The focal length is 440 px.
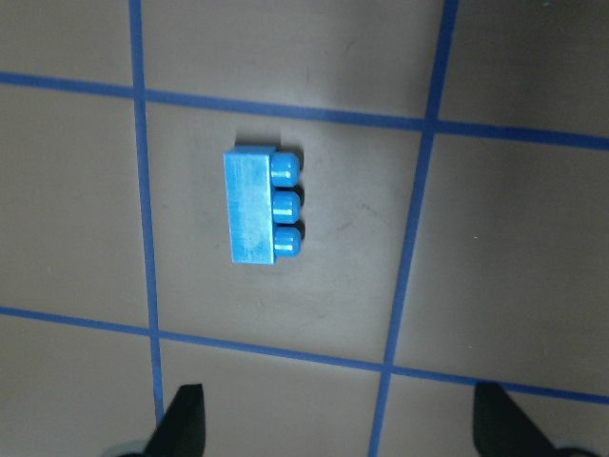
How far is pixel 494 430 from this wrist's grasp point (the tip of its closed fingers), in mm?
53

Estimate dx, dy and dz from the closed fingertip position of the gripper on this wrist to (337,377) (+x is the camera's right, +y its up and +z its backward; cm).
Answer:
(1.9, -9.3, -29.1)

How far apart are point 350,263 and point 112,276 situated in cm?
23.7

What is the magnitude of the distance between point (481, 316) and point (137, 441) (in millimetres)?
421

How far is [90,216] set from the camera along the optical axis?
16.38 inches

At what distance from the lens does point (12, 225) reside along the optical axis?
431mm

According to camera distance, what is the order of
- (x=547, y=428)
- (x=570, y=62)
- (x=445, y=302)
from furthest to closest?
(x=547, y=428) → (x=445, y=302) → (x=570, y=62)

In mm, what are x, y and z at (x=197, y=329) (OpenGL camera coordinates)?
(-112, -102, -451)

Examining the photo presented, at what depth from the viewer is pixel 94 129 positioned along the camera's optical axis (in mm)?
383

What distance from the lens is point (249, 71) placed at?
13.70 inches

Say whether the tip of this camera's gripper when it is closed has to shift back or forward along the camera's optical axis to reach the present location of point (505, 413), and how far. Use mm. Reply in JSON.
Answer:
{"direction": "back", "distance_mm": 38}

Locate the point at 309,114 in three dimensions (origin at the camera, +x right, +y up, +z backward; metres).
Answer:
(0.002, 0.093, -0.354)

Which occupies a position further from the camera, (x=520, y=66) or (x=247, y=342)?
(x=247, y=342)

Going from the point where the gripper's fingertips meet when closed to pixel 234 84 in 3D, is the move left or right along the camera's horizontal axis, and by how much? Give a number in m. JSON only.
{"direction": "left", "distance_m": 0.070}

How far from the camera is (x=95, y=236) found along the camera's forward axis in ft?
1.39

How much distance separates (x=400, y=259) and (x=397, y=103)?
0.442 ft

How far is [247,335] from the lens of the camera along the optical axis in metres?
0.45

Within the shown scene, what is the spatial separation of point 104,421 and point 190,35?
442mm

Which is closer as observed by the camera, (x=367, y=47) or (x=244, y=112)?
(x=367, y=47)

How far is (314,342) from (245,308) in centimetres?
7.6

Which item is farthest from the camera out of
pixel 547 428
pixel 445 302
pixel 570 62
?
pixel 547 428

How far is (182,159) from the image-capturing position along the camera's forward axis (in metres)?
0.38

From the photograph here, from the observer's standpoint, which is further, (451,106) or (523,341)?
(523,341)

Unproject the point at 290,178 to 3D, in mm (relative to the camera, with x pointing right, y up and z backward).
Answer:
(-13, 41, -349)

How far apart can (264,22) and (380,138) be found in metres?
0.12

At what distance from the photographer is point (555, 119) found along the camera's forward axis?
0.33 m

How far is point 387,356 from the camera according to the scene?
43.3 cm
